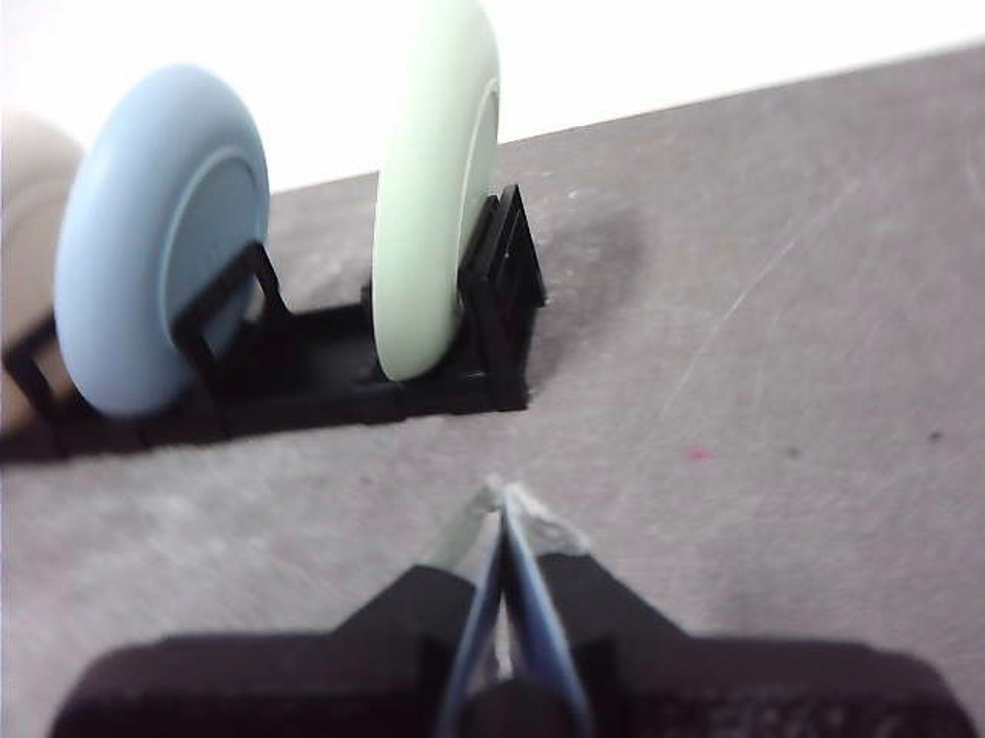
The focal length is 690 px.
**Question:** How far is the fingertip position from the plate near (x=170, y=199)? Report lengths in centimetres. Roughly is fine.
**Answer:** 28 cm

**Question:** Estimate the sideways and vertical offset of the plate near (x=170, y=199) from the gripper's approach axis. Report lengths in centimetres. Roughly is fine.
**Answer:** left by 16 cm, up by 3 cm

